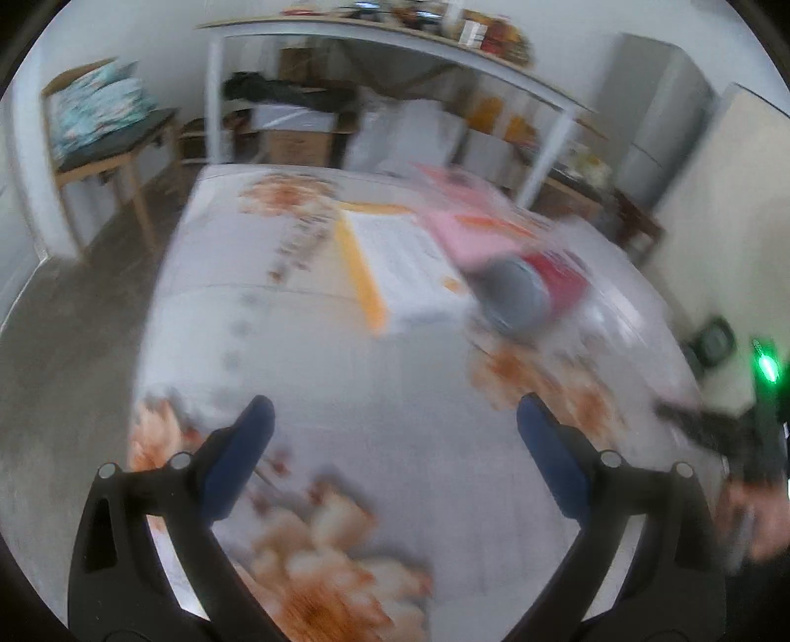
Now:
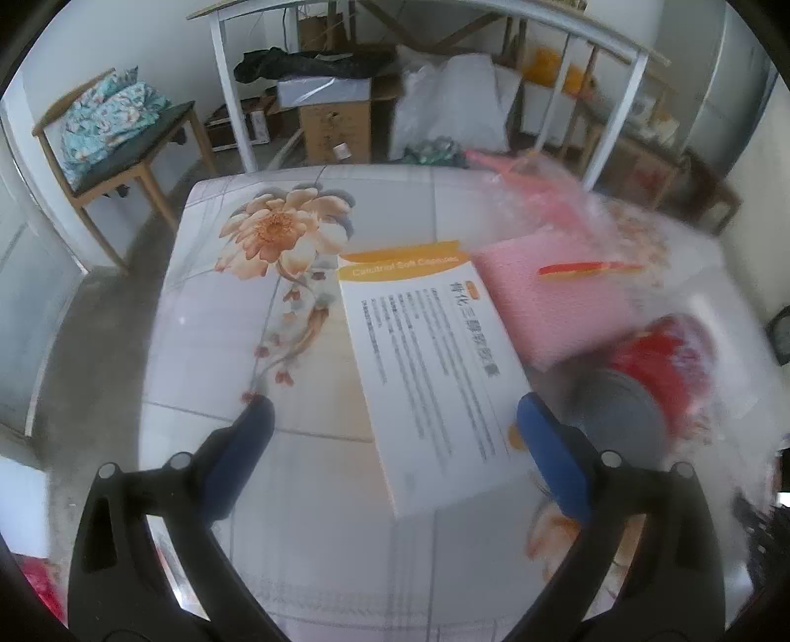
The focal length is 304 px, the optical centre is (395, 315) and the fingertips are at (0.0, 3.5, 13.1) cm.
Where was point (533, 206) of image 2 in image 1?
[458, 195]
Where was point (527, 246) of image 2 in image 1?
[452, 211]
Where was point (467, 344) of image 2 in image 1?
[417, 245]
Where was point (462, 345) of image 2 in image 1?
[414, 245]
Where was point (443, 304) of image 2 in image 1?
[403, 225]
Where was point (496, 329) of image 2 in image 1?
[433, 242]
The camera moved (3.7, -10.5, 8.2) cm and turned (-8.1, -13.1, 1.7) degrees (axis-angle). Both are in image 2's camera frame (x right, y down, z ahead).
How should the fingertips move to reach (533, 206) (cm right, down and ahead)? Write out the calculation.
In image 1: (458, 195)
Lens distortion: large, but it mostly cancels out here
Corrected for the turn = (458, 195) rotated by (8.1, 13.1, -1.7) degrees = (539, 126)
Parallax in y = 126 - 206 = -80 px
Pixels from centre = 126 - 315 = -189 px
Depth = (focal length * move down - pixels from centre * move ahead) / parallax = (304 * (-10.5) - (-189) * 8.2) / (-80) = (-3192 - (-1549.8)) / (-80) = -1642.2 / (-80) = 20.5 cm
Right of the camera: about 10.6 cm
Down from the camera: about -8.4 cm
Offset = (right, down, depth) - fingertips = (10.6, -8.4, 20.5) - (0.0, 3.5, 13.1) = (10.6, -11.9, 7.4) cm
Between the fingers? no
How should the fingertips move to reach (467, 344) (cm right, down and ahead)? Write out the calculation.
In image 1: (417, 245)
Lens distortion: small
Corrected for the turn = (417, 245) rotated by (8.1, 13.1, -1.7) degrees = (489, 192)
Parallax in y = 192 - 344 = -152 px
Pixels from centre = 192 - 315 = -123 px
Depth = (focal length * move down - pixels from centre * move ahead) / parallax = (304 * (-10.5) - (-123) * 8.2) / (-152) = (-3192 - (-1008.6)) / (-152) = -2183.4 / (-152) = 14.4 cm
Right of the camera = (x - centre x) * depth / focal length = (467 - 395) * 14.4 / 304 = 3.4 cm
Down from the camera = (y - centre y) * depth / focal length = (344 - 315) * 14.4 / 304 = 1.4 cm
Offset = (right, down, depth) - fingertips = (3.4, 1.4, 14.4) - (0.0, 3.5, 13.1) = (3.4, -2.1, 1.3) cm
Between the fingers? no
